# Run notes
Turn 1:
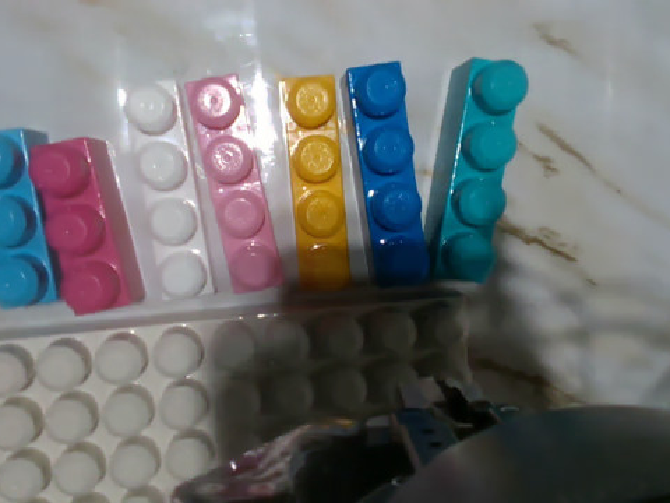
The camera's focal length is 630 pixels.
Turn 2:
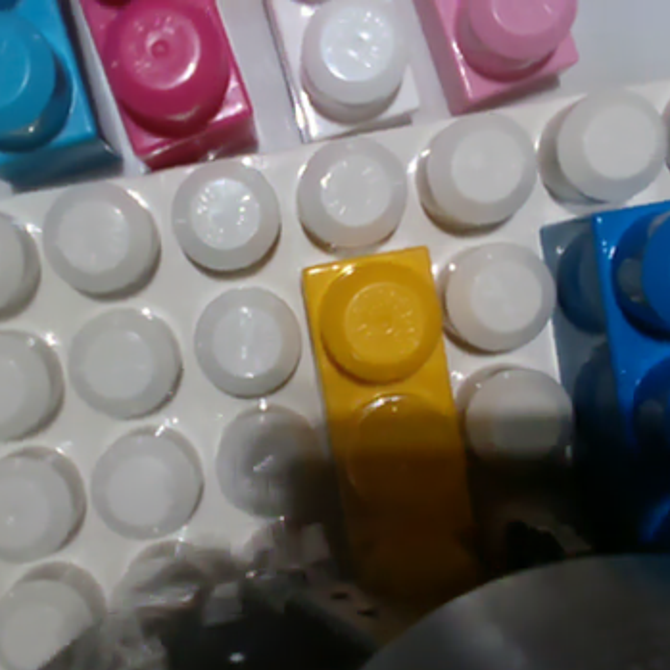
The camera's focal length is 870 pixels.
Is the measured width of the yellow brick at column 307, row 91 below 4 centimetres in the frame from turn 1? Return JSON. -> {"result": true}
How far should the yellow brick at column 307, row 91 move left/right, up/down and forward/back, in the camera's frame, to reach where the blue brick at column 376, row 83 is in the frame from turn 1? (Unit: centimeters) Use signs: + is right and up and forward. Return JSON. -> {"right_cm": 3.7, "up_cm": 0.0, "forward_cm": -1.6}
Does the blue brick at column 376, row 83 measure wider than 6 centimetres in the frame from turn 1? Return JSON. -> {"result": false}
